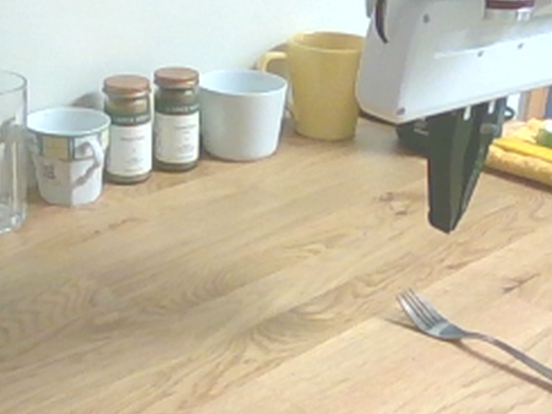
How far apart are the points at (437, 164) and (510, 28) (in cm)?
10.4
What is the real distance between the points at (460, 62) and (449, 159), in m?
0.08
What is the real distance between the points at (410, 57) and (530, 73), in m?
0.14
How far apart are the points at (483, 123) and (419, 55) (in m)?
0.11
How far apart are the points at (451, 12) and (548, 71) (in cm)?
13.4
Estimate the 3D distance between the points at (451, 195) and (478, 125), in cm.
5.3
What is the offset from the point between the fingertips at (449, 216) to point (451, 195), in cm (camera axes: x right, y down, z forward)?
-0.3, -1.4, -2.2
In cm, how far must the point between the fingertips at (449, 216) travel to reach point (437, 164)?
4.6
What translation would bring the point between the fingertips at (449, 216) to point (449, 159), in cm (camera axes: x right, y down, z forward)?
-0.8, -3.9, -3.4
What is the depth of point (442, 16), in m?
0.53
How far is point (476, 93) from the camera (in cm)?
57.9
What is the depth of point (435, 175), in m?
0.63
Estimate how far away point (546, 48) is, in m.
0.61
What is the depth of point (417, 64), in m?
0.53
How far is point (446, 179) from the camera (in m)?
0.62
